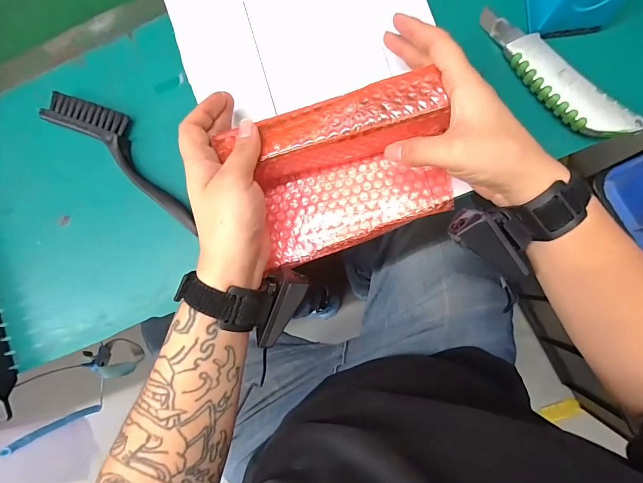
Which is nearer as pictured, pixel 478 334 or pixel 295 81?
pixel 295 81

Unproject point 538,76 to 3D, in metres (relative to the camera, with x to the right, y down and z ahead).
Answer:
(0.190, -0.144, 0.308)

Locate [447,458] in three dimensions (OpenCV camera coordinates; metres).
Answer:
(0.076, 0.131, 0.214)

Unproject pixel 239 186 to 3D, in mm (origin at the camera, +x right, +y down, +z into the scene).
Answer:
(-60, -40, 262)

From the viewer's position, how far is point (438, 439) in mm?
238

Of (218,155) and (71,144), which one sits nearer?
(218,155)

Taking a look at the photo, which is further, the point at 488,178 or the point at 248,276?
the point at 248,276

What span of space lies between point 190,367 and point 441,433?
187mm

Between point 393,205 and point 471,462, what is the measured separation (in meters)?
0.204

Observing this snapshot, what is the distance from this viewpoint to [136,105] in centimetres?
38.8

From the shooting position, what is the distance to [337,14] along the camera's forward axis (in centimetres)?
35.9

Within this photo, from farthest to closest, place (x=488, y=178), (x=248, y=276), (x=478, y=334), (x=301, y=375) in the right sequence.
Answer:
1. (x=301, y=375)
2. (x=478, y=334)
3. (x=248, y=276)
4. (x=488, y=178)

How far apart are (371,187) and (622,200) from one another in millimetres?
339

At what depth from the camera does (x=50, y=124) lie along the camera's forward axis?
14.91 inches

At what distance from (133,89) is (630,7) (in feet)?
1.709

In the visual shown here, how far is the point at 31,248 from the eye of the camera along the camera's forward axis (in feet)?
1.306

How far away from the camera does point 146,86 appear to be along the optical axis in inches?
15.27

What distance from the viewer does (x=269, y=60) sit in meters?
0.364

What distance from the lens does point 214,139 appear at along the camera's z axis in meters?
0.307

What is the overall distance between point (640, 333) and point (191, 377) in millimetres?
330

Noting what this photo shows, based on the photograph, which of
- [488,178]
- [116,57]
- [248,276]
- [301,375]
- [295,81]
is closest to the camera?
[488,178]

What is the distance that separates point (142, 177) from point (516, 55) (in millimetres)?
375

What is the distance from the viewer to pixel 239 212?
0.859ft
